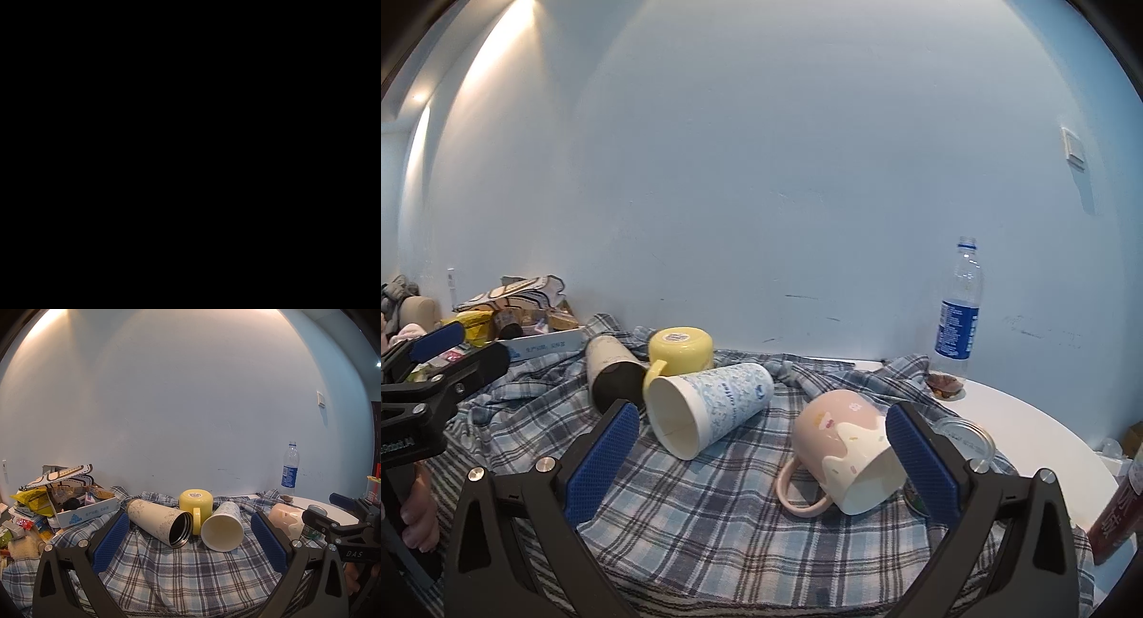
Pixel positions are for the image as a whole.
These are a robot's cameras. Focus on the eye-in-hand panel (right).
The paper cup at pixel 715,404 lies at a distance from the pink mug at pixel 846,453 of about 13.0 centimetres.
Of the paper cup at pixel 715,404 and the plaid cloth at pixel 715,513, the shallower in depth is the plaid cloth.
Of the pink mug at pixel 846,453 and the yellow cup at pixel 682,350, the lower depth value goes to the pink mug.
